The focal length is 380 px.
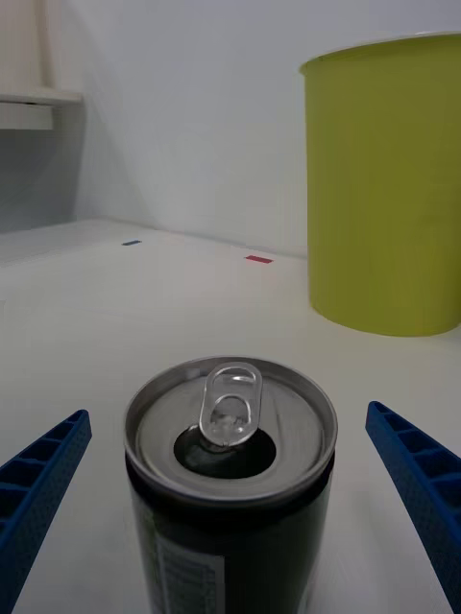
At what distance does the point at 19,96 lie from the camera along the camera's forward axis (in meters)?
0.725

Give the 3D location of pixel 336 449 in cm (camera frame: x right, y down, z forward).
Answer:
(6.4, 8.2, 22.0)

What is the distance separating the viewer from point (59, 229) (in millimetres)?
809

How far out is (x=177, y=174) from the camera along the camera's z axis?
0.686 m

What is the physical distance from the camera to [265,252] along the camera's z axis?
0.611 m

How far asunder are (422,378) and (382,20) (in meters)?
0.389

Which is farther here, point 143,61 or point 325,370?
point 143,61

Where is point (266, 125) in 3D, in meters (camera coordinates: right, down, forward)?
(0.057, -0.266, 0.540)

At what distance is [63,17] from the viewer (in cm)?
73.4

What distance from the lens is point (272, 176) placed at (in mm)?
564

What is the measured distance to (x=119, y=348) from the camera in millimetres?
334

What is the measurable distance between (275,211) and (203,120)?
0.193 m

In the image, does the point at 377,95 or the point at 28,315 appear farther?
the point at 28,315

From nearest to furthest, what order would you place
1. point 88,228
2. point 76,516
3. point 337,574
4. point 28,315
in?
point 337,574
point 76,516
point 28,315
point 88,228

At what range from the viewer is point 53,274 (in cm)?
52.9

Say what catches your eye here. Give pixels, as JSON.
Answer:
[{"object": "can", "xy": [230, 480]}]

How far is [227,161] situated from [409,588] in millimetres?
580

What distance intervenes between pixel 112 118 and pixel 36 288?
1.447 ft
